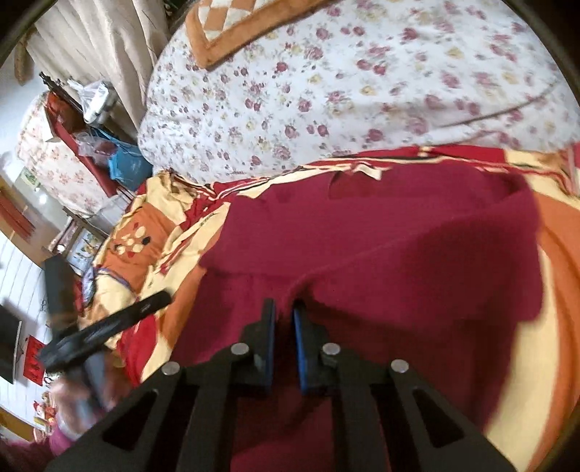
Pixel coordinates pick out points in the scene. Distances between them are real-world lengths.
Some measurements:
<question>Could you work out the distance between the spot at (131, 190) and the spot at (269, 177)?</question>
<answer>969 mm.</answer>
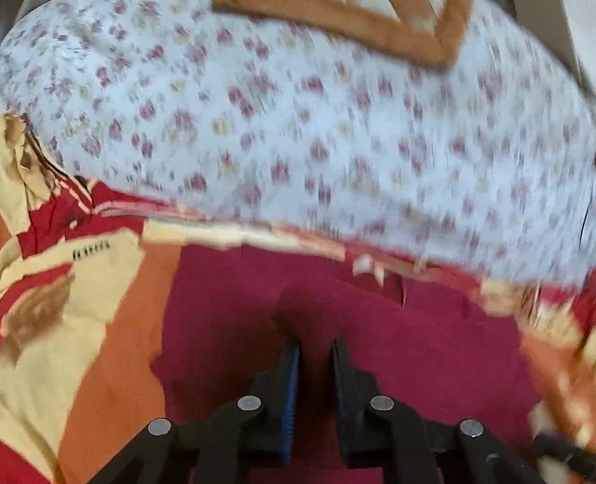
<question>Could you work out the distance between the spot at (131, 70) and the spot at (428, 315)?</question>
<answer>560 mm.</answer>
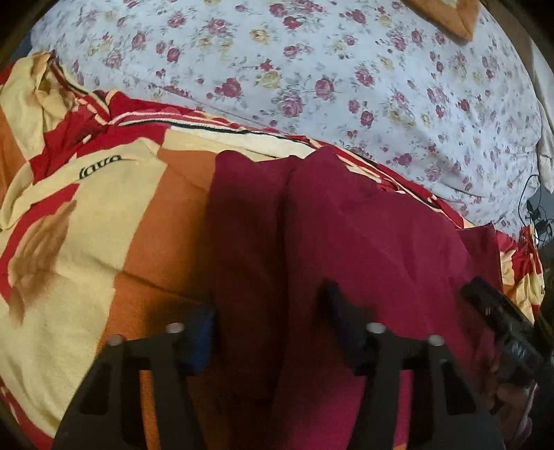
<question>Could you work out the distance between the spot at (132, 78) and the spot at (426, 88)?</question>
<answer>424 mm.</answer>
